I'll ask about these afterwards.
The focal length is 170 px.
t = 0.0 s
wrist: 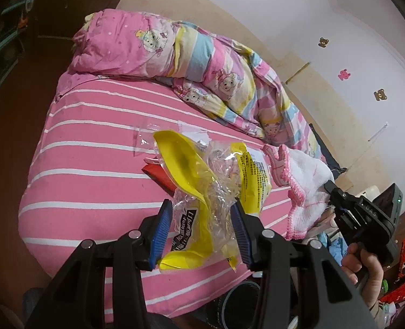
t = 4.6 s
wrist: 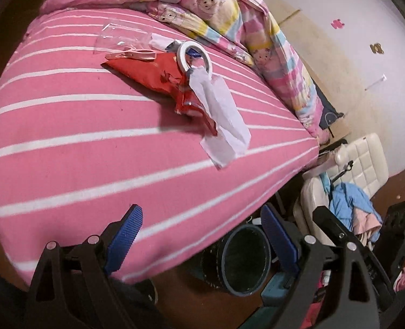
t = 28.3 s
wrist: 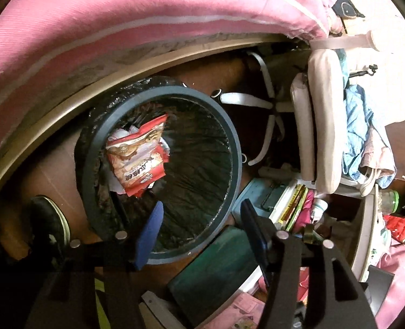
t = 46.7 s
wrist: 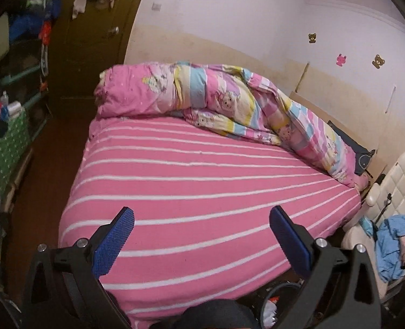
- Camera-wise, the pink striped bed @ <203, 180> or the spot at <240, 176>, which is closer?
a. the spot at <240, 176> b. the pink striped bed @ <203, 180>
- b.
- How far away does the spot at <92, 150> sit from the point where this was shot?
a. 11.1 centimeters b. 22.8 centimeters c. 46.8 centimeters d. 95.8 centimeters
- c.
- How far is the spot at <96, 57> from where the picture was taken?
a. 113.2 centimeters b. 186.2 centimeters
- a.
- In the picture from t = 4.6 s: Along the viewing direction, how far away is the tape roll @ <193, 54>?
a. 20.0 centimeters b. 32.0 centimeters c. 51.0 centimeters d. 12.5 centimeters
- b.
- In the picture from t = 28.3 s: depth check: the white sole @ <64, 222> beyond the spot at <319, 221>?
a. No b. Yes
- a.
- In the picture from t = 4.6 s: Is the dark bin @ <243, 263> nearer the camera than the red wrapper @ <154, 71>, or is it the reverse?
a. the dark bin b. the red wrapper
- b.
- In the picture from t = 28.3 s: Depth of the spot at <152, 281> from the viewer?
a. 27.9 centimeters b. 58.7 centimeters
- b.
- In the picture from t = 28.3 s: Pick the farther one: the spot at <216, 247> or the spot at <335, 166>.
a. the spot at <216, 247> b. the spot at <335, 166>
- a.
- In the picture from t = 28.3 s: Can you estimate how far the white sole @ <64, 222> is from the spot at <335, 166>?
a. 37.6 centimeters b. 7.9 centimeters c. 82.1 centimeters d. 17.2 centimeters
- c.
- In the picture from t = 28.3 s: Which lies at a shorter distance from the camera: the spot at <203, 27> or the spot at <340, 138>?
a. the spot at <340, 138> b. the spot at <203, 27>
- b.
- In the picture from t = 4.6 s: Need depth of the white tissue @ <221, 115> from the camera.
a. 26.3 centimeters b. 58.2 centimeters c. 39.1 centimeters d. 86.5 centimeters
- a.
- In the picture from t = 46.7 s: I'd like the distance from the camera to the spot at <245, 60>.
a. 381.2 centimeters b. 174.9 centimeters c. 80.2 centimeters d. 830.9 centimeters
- b.
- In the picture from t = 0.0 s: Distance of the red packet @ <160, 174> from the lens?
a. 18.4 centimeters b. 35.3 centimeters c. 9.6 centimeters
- b.
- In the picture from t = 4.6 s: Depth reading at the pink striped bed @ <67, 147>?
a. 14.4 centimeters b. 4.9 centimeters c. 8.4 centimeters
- a.
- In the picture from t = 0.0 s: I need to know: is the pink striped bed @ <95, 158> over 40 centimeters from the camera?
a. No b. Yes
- a.
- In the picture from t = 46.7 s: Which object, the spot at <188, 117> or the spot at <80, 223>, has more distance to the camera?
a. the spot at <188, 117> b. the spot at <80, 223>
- a.
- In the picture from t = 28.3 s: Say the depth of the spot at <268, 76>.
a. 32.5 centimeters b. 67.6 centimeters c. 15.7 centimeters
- b.
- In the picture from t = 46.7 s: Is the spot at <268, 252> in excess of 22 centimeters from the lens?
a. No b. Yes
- b.
